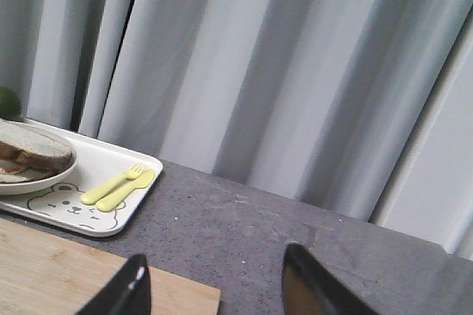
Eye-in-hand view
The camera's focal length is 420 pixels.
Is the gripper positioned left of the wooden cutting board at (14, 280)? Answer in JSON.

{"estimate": false}

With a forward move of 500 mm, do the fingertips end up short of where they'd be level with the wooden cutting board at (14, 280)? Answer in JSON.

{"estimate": false}

